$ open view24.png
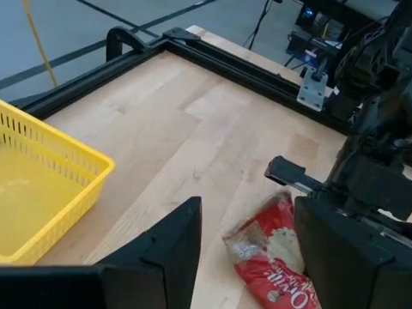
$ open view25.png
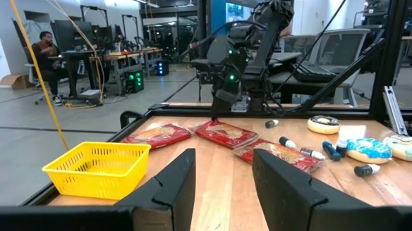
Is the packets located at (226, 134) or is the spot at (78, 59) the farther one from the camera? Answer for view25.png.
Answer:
I think the spot at (78, 59).
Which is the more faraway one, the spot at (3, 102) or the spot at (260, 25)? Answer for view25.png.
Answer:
It's the spot at (3, 102).
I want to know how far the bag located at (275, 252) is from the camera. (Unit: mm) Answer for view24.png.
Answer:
About 266 mm.
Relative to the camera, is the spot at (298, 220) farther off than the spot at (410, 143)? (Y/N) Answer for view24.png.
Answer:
N.
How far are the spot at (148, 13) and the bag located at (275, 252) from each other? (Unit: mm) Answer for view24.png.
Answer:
It comes to 2932 mm.
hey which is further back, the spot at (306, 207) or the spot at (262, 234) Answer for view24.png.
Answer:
The spot at (262, 234) is the farther one.
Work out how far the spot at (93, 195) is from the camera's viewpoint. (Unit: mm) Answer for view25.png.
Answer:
376 mm.
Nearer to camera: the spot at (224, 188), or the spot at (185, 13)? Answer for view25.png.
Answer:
It's the spot at (224, 188).
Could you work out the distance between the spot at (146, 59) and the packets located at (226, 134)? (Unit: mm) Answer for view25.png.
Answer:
roughly 5084 mm
